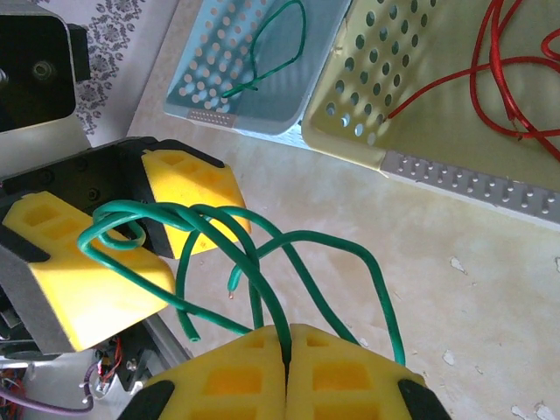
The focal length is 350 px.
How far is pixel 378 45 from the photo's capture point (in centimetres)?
21.8

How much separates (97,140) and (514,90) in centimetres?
69.1

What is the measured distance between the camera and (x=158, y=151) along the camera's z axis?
0.546 feet

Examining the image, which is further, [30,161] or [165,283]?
[30,161]

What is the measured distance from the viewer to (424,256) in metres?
0.222

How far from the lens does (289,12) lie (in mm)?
378

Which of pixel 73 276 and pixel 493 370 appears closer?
pixel 73 276

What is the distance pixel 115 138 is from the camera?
0.696 m

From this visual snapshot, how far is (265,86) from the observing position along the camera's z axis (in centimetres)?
37.5

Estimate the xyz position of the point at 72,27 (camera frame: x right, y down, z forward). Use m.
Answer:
(-0.088, -0.078, 0.143)

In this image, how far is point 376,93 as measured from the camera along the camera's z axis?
0.235 m

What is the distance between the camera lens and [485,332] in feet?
0.621

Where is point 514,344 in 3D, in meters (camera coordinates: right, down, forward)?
(0.124, 0.069, 0.179)

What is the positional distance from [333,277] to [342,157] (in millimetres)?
115

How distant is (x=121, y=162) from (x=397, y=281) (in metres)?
0.183

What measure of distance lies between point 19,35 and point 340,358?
0.511 feet

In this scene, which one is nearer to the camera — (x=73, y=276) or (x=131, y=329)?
(x=73, y=276)
